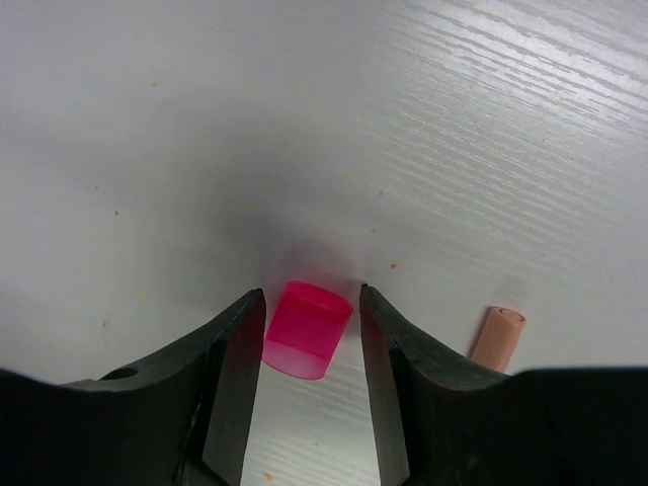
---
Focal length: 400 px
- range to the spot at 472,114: 0.13 m
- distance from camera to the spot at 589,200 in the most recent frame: 0.13 m
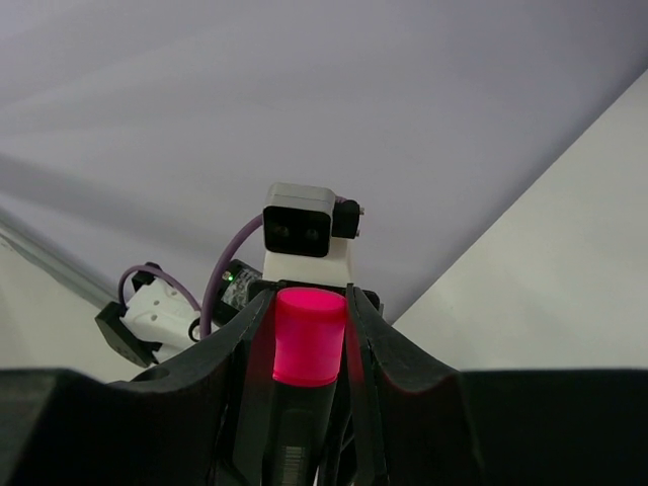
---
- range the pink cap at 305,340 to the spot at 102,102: 0.66 m
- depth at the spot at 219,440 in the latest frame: 0.07 m
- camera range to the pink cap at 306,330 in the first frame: 0.15 m
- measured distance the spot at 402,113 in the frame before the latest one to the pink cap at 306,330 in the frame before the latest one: 0.08 m
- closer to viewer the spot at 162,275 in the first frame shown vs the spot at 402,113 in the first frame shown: the spot at 402,113 in the first frame shown
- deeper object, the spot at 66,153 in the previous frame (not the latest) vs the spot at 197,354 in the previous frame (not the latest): the spot at 66,153 in the previous frame (not the latest)
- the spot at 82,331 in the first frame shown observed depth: 0.17 m
